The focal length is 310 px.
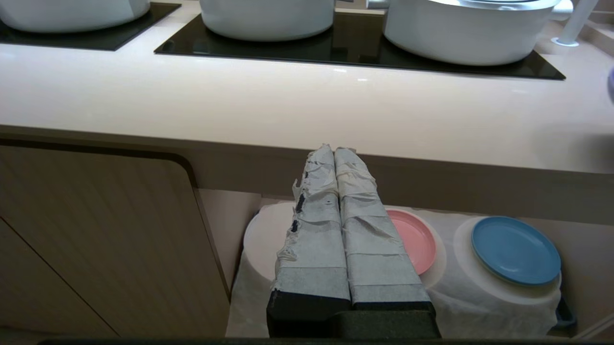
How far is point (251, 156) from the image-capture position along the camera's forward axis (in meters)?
0.41

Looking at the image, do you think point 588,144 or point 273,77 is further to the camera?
point 273,77

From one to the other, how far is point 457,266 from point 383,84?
19.48 inches

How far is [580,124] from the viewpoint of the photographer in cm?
45.4

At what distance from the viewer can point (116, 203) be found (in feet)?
1.64

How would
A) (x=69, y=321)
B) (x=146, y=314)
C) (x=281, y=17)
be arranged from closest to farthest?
(x=281, y=17), (x=146, y=314), (x=69, y=321)

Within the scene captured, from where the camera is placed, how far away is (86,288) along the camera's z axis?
736 mm

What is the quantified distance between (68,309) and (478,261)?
3.544 feet

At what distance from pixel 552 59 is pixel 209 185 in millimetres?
715

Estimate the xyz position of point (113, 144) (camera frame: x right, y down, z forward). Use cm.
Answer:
(-25.7, -4.0, 41.9)

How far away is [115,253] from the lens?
23.98 inches

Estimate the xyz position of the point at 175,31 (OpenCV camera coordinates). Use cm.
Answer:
(-28.9, -31.9, 69.5)

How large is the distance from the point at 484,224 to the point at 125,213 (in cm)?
83.3

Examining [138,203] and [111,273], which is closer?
[138,203]

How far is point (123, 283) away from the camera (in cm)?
69.8

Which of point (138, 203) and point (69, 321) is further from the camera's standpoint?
point (69, 321)

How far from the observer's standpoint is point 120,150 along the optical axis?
1.401 feet

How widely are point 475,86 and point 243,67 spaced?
41.0 centimetres

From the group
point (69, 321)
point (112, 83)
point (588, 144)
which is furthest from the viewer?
point (69, 321)

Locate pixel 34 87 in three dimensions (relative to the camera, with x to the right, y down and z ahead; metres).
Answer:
(-0.431, -0.138, 0.496)

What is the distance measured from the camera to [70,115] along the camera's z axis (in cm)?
43.9

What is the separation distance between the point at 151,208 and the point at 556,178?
0.57 m

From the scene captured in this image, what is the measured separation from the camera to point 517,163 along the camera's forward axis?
386 millimetres
